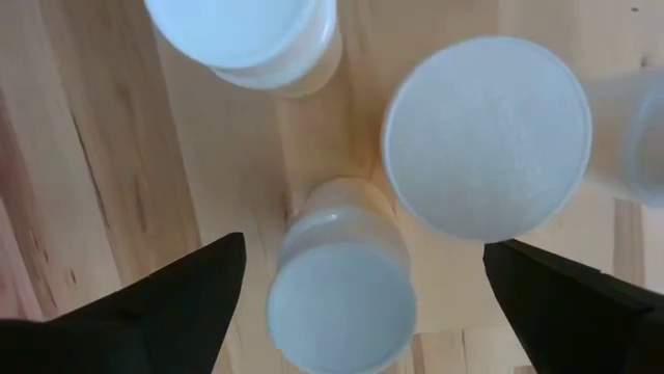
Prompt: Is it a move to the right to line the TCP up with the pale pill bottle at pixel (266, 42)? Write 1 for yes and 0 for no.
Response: 0

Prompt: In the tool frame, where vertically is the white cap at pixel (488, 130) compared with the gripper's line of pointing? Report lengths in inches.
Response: 1.7 in up

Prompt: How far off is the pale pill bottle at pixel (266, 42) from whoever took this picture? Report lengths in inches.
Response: 2.6 in

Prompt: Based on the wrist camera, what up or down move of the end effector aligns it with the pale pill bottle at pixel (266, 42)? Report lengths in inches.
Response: 2.3 in up

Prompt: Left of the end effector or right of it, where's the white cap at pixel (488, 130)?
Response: right

